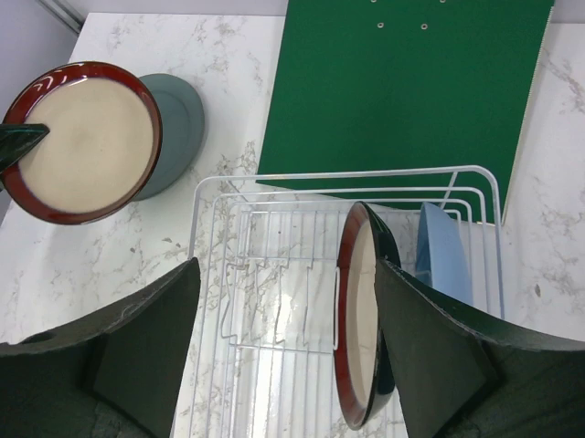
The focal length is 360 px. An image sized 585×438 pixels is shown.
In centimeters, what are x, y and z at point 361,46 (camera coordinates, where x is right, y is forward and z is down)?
(9.1, 45.5, -22.2)

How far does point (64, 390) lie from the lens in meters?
0.060

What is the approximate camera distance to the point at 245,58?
0.571 m

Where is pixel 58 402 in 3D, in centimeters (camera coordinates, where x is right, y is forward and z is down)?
(-3.9, 6.0, 3.1)

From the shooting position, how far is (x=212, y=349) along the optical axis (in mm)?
474

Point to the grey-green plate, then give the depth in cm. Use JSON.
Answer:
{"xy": [178, 119], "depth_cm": 57.1}

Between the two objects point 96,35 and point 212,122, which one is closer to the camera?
point 212,122

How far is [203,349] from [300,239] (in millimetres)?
196

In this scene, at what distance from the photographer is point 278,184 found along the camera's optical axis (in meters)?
0.498

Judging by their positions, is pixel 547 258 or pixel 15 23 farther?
pixel 15 23

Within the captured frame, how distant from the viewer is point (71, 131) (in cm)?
43.9

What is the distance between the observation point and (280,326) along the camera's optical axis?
458 mm

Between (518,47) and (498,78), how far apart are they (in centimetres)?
3.7

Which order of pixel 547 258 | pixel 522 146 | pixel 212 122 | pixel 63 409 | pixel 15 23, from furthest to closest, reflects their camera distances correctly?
pixel 15 23 > pixel 212 122 > pixel 522 146 > pixel 547 258 > pixel 63 409

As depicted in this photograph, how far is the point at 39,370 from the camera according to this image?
54mm

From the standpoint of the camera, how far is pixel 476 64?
16.34 inches

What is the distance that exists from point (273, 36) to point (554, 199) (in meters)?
0.456

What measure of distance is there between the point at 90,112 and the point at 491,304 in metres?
0.528
